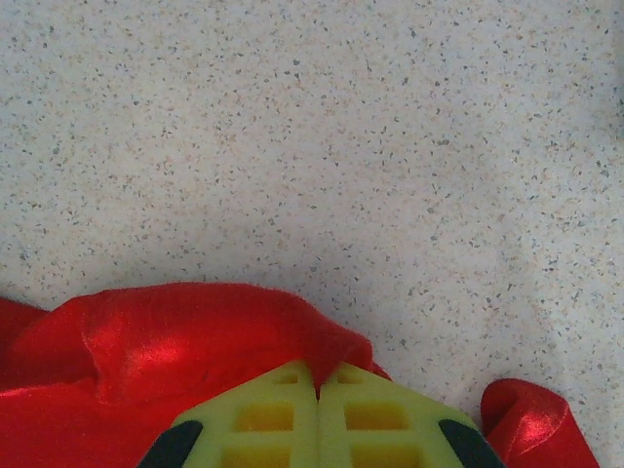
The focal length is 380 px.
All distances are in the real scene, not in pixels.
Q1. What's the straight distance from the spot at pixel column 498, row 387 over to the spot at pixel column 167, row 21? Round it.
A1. ~32 cm

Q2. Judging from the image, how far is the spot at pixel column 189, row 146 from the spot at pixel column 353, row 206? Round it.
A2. ~11 cm

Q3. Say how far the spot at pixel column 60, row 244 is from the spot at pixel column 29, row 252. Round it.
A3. ~2 cm

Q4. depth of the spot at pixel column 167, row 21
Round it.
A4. ~25 cm

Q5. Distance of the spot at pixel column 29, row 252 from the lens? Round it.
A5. ~25 cm

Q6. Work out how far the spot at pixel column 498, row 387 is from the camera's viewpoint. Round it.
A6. ~23 cm

